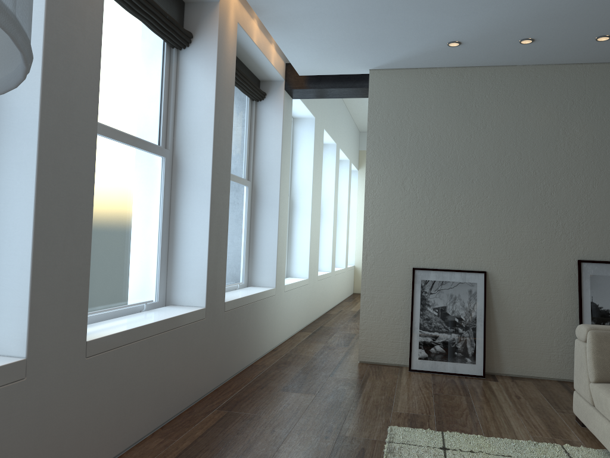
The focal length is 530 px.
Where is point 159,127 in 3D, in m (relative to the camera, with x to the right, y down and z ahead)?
(-1.08, -0.75, 3.93)

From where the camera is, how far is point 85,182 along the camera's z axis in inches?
97.8

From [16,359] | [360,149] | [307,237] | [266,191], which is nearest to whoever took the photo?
[16,359]

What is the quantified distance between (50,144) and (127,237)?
1.30m

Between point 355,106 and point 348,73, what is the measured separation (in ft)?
16.7

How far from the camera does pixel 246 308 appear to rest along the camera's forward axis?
16.1 ft

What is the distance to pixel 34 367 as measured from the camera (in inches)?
86.4

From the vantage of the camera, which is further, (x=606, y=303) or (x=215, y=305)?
(x=606, y=303)

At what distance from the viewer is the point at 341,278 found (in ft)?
35.2

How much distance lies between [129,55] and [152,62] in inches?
11.8

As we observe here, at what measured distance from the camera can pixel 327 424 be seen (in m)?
3.49

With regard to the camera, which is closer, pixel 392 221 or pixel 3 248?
pixel 3 248

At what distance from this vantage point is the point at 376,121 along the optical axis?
5.40 metres

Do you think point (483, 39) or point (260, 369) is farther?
point (260, 369)

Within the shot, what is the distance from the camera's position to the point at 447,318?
16.7ft

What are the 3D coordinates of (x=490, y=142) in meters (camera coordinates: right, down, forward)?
(1.81, -0.85, 5.16)

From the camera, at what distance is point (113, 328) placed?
114 inches

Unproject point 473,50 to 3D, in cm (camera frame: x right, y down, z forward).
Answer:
(153, -162, 480)

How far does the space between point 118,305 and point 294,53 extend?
116 inches

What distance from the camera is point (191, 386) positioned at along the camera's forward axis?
375 cm

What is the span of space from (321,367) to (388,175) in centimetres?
202

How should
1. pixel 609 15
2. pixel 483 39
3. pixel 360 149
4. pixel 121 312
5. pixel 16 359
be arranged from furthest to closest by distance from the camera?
pixel 360 149
pixel 483 39
pixel 609 15
pixel 121 312
pixel 16 359

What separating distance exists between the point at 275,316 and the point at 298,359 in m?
0.67
